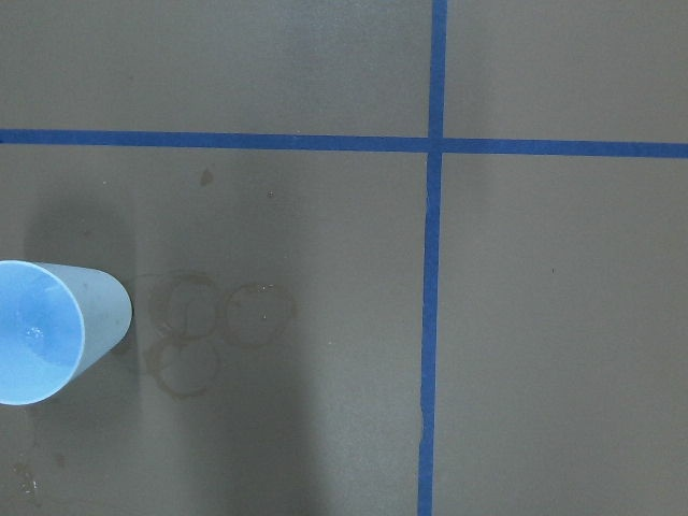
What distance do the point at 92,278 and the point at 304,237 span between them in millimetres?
136

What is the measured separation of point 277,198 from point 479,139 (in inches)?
5.69

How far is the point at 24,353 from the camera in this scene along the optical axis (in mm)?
314

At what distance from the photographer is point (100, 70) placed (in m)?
0.339

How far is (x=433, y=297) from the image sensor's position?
13.56 inches

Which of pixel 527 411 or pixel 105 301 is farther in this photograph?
pixel 527 411

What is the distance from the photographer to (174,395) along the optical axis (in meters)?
0.348

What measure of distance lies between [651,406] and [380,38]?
318 millimetres

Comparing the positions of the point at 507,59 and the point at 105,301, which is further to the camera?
the point at 507,59

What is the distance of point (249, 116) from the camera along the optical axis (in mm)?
340

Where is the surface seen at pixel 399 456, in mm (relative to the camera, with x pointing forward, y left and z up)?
(349, -39, -141)

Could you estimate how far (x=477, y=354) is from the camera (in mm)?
346

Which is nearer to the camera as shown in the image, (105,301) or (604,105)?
(105,301)

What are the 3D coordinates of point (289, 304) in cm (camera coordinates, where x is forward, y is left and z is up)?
(34.5, 3.8, -3.4)

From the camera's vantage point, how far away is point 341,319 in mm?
345

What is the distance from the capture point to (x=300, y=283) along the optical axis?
1.130 ft

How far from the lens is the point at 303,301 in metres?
0.345

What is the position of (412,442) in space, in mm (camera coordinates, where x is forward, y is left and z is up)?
(349, -48, -131)

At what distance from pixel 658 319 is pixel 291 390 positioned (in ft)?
0.853

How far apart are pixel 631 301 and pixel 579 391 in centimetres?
7.2

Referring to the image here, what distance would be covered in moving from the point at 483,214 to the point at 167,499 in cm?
30.0
